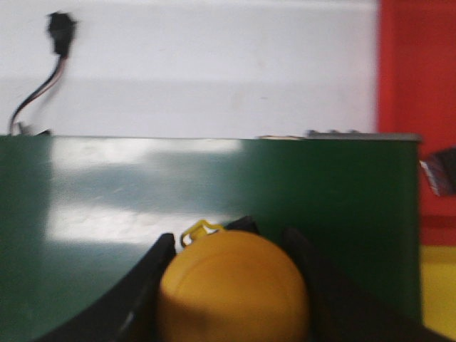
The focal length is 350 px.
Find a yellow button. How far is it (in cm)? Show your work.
Position in the image: (231, 292)
Opposite edges: (160, 286), (304, 286)
Apparent size = 304 − 160 = 144 px
Physical size ≈ 3.6 cm
Distance = focal length × physical size ÷ apparent size = 350 × 3.6 ÷ 144 = 8.8 cm
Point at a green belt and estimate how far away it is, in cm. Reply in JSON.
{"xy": [214, 185], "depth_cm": 23.6}
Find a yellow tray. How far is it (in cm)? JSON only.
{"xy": [438, 286], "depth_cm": 28.3}
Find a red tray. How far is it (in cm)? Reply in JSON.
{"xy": [417, 71], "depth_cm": 32.1}
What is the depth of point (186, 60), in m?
0.333
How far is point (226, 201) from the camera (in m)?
0.234
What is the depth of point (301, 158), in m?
0.237
